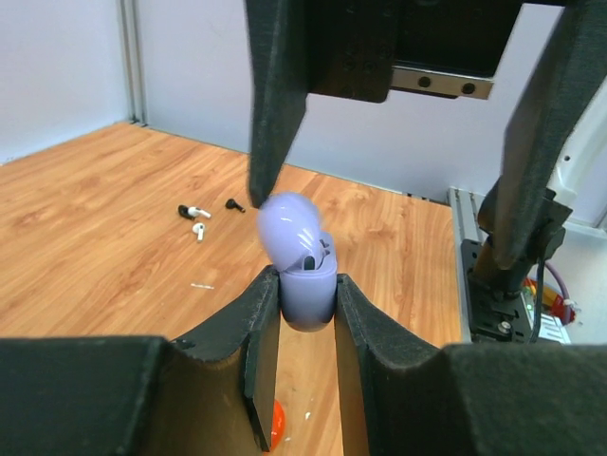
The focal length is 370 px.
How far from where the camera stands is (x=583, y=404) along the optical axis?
0.099 ft

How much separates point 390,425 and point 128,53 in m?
0.934

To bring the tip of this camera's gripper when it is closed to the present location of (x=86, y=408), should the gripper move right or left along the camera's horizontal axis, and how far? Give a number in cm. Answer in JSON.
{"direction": "left", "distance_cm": 1.7}

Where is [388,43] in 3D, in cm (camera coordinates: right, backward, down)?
(3.3, -15.6, -7.9)

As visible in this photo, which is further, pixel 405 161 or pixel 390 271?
pixel 405 161

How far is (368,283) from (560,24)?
0.373m

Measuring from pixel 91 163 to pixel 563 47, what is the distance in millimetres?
677

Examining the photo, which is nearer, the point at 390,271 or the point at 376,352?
the point at 376,352

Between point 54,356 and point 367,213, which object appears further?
point 367,213

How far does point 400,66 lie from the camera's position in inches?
6.69

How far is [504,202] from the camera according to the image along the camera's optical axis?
13.2cm

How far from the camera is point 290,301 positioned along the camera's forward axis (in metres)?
0.124

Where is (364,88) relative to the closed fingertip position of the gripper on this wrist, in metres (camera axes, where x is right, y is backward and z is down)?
(0.027, -0.026, -0.086)

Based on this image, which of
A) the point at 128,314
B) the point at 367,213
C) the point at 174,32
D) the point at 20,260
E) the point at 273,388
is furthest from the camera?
the point at 174,32

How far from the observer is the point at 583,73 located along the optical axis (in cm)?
10.9

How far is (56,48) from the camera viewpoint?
640 mm

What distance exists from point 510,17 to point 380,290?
35.1 centimetres

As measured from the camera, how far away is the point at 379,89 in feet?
0.571

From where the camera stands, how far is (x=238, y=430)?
0.219 ft

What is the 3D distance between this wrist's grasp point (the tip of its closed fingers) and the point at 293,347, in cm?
24.0

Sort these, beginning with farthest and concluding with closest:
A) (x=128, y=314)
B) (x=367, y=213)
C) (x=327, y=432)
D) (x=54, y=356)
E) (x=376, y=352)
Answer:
(x=367, y=213) → (x=128, y=314) → (x=327, y=432) → (x=376, y=352) → (x=54, y=356)

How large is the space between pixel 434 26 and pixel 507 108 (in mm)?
608

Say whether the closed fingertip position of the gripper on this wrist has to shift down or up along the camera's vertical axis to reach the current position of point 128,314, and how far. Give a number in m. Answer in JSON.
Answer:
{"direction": "down", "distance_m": 0.065}

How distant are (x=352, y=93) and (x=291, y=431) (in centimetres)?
25.9

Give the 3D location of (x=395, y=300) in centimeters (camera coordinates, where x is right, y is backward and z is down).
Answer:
(10.5, -44.9, 8.4)

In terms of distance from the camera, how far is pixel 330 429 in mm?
303

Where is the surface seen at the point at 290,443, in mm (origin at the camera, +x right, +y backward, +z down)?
(-15, -290, 167)
